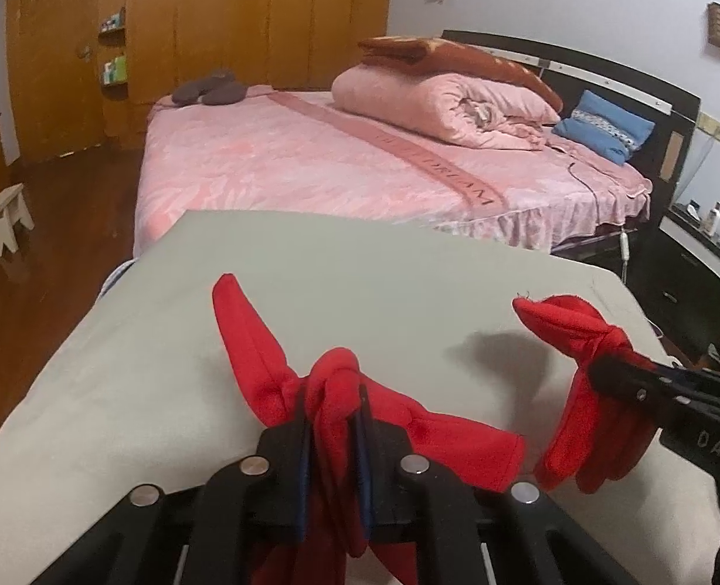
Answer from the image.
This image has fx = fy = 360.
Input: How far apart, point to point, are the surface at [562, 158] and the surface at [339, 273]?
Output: 133.0 centimeters.
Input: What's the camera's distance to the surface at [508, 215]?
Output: 77.2 centimeters.
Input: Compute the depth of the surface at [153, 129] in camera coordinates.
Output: 104.5 centimeters.
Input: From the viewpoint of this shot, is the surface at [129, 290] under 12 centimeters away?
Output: No.
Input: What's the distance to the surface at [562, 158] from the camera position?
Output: 120.8 centimeters.
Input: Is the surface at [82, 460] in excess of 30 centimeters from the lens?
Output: No.
